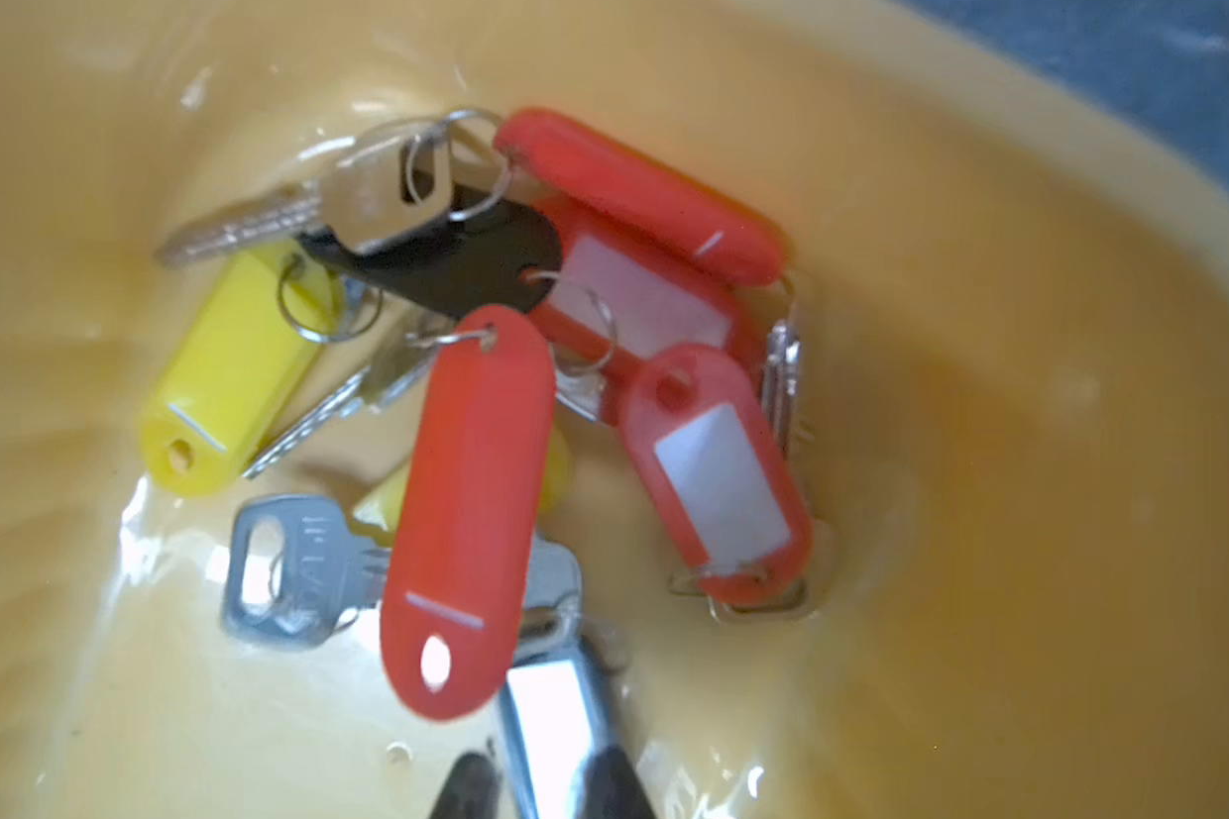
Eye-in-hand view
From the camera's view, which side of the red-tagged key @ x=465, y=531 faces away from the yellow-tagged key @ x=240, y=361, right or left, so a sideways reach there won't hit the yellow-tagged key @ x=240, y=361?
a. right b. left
a
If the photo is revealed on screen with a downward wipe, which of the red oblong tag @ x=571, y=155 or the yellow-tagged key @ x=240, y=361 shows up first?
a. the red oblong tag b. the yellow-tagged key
a
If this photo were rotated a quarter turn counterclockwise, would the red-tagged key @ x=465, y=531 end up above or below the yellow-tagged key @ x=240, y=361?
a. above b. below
a
